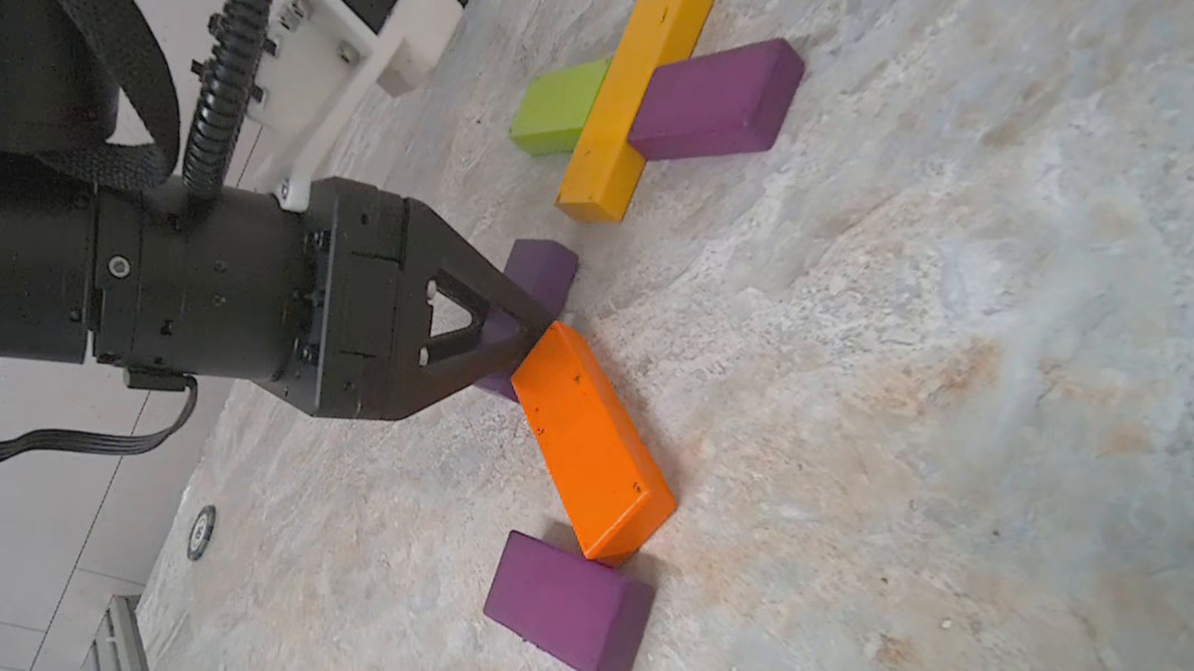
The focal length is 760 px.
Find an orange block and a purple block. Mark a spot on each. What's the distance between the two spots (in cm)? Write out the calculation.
Orange block: pixel (607, 477), depth: about 23.7 cm
Purple block: pixel (719, 102), depth: about 25.3 cm
Offset across the image: about 12.3 cm
Depth offset = 25.3 - 23.7 = 1.6 cm
Distance = sqrt(offset across the image^2 + depth offset^2) = sqrt(12.3^2 + 1.6^2) = 12.4 cm
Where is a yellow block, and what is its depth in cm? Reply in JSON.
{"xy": [674, 2], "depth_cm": 29.4}
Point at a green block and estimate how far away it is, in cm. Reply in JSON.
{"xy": [562, 93], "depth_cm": 34.2}
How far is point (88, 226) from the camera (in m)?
0.214
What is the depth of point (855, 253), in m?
0.212
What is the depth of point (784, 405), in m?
0.215
